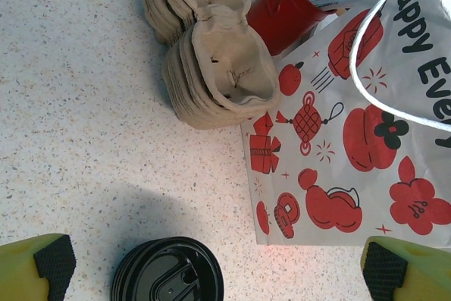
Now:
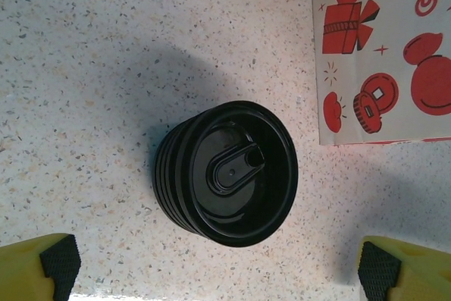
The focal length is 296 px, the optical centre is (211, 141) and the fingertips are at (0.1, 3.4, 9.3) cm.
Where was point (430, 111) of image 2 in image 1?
[320, 225]
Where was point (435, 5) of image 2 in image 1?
[310, 150]
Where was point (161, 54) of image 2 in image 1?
[117, 192]
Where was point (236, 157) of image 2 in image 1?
[174, 277]
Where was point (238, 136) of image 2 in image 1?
[176, 259]
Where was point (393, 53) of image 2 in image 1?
[292, 179]
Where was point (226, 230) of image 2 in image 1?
out of view
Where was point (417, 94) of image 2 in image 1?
[310, 211]
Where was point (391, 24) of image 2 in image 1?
[288, 157]
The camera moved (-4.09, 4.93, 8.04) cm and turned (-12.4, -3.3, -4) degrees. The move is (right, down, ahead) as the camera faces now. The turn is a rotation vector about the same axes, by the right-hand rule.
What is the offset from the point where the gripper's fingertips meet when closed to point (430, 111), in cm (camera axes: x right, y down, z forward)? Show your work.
In image 1: (320, 225)
Lens distortion: small
Without the rotation = (320, 225) rotated by (12.4, 3.3, 4) degrees = (331, 168)
Parallax in x = 331 - 430 = -99 px
Pixels from centre = 331 - 211 = 120 px
Depth = (focal length × move right - pixels from centre × move ahead) / parallax = (296 × (-4.09) - 120 × 8.04) / (-99) = (-1210.64 - 964.8) / (-99) = -2175.44 / (-99) = 22.0 cm
Right of the camera ≈ 16.5 cm
Down from the camera ≈ -2.2 cm
From the fingertips = (right, down, depth) - fingertips = (16.5, -2.2, 22.0) - (0.1, 3.4, 9.3) = (16.4, -5.6, 12.7) cm
Between the fingers? no
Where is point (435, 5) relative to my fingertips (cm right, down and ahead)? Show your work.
In image 1: (310, 150)
Lens distortion: small
Without the rotation = (310, 150) rotated by (12.4, 3.3, 4) degrees = (332, 93)
Parallax in x = 332 - 435 = -103 px
Pixels from centre = 332 - 211 = 121 px
Depth = (focal length × move right - pixels from centre × move ahead) / parallax = (296 × (-4.09) - 121 × 8.04) / (-103) = (-1210.64 - 972.84) / (-103) = -2183.48 / (-103) = 21.2 cm
Right of the camera ≈ 16.3 cm
Down from the camera ≈ -9.8 cm
From the fingertips = (right, down, depth) - fingertips = (16.3, -9.8, 21.2) - (0.1, 3.4, 9.3) = (16.2, -13.2, 11.9) cm
Between the fingers? no
